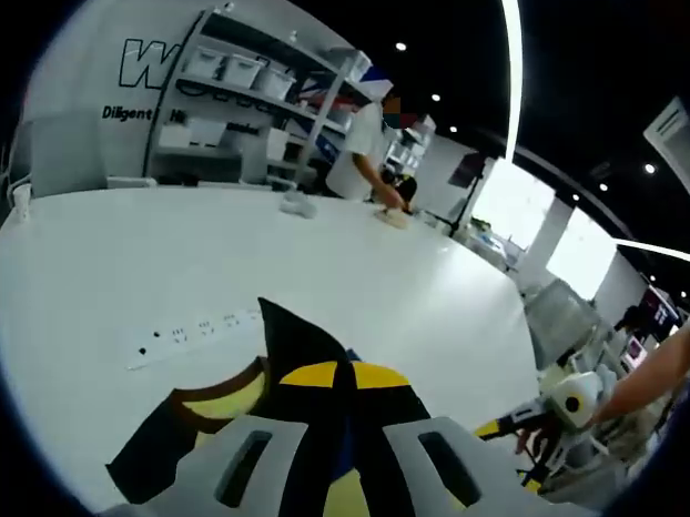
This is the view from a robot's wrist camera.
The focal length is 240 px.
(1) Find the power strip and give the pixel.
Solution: (191, 336)
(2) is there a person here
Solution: Yes
